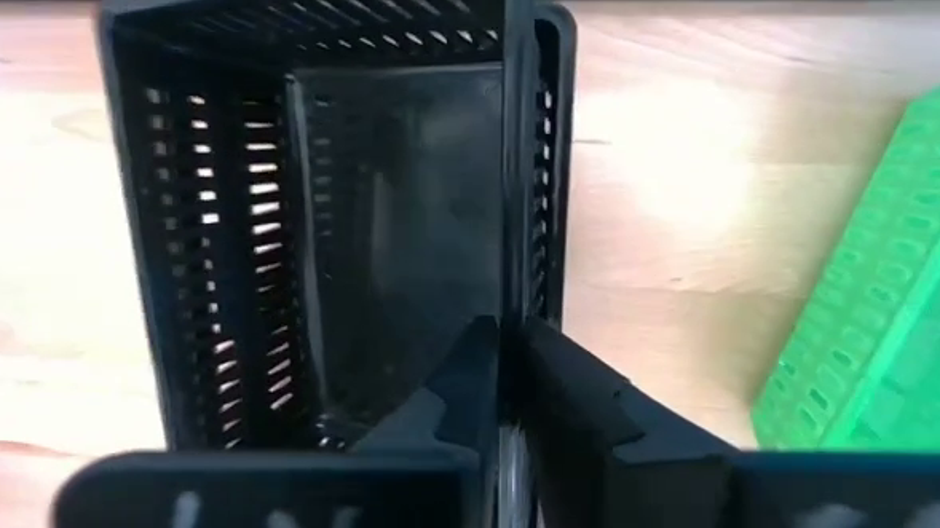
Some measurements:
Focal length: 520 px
Along the image's horizontal axis, which side of the black basket seen at (329, 110) do the jaws fall on?
right
The green basket seen at (891, 303) stays where it is. Does the black basket seen at (329, 110) need to move up or down in the image to get there?
down
Moving the green basket seen at (891, 303) horizontally to reach the black basket seen at (329, 110): right or left?
left
